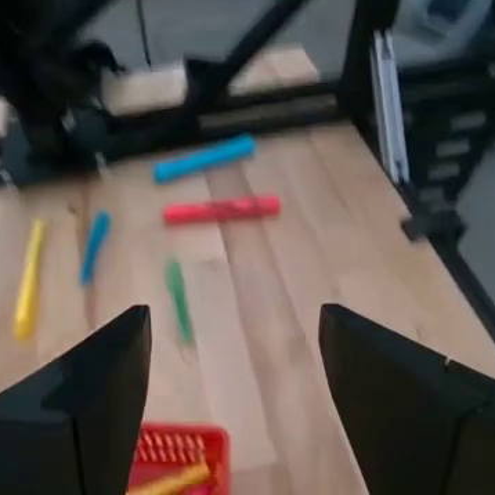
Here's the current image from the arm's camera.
To avoid a collision with the green marker at (174, 271), should the gripper sidestep left or right? Right.
Given the location of the green marker at (174, 271), what camera-frame translation (left/right, up/down, forward/back) would bring the blue marker at (239, 147) to it? Use inches. Round it. Left: 3 inches, down: 5 inches, back: 3 inches.
What lateral direction should the gripper take to approach the red basket at (174, 445)? Left.
Does a forward translation of 9.7 inches carry the gripper's fingertips past the point level with the red basket at (174, 445)? Yep.
The green marker at (174, 271) remains still. In the picture, must the red basket at (174, 445) travel down or up to get to it? Up.
